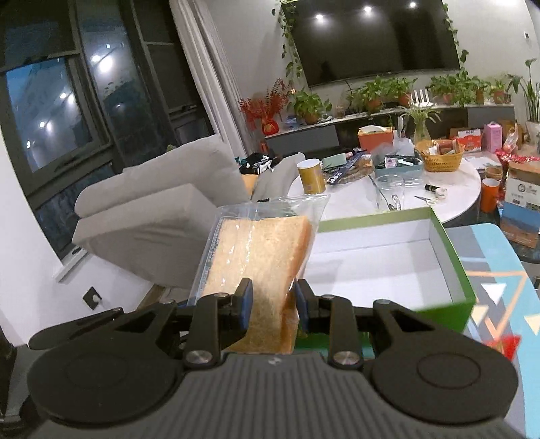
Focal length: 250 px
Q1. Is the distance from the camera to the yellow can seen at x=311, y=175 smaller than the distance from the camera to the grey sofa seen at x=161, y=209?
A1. Nope

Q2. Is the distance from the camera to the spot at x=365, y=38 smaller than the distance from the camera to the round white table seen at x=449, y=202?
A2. Nope

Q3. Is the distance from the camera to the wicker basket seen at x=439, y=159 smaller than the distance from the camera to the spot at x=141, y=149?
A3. Yep

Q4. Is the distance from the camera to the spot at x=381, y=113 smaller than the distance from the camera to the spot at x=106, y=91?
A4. Nope

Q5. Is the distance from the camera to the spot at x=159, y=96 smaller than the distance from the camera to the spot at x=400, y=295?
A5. Nope

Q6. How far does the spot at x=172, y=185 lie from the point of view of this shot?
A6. About 54.8 cm

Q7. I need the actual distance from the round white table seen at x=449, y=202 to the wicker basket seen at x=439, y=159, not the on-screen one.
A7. About 21.1 cm

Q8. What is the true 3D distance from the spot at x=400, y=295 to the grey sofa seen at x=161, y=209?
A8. About 46.9 cm

